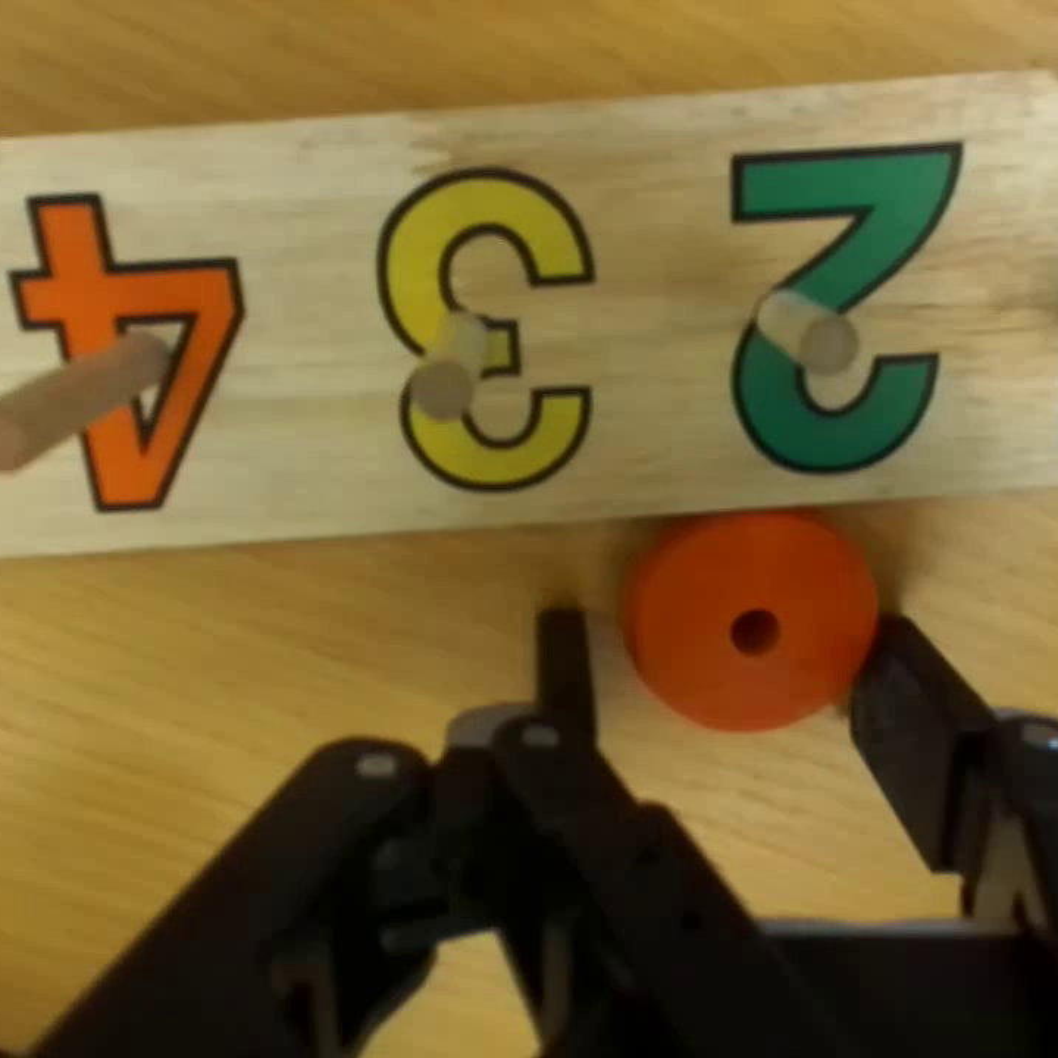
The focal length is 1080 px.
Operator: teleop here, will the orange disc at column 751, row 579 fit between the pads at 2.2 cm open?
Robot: No
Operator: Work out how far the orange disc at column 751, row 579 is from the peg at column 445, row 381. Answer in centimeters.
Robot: 6.3 cm
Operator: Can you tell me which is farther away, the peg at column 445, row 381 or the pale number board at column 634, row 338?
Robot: The pale number board
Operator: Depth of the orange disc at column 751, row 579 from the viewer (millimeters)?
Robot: 153 mm
